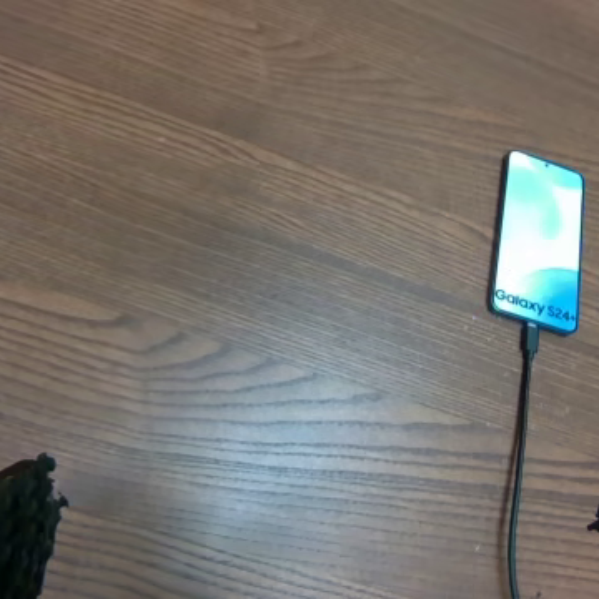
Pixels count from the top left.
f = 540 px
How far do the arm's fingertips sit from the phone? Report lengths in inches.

15.1

